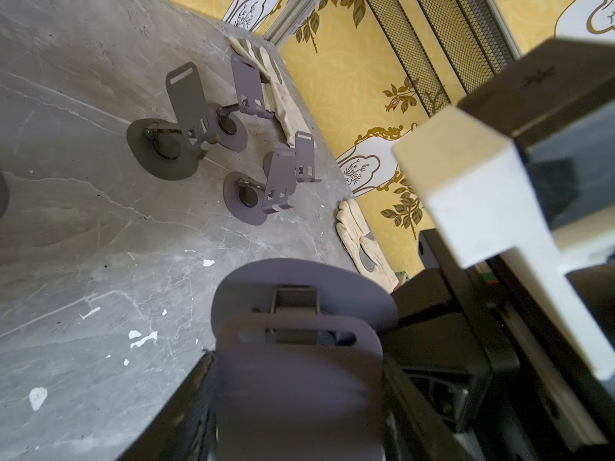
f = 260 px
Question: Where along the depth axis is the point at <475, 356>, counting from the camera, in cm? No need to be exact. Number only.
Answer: 10

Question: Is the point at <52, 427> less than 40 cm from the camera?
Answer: yes

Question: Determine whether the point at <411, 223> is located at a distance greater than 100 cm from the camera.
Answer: no

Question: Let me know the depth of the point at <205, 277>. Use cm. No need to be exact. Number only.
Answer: 30

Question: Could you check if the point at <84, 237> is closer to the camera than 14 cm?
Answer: no

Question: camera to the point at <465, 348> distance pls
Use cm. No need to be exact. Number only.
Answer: 10

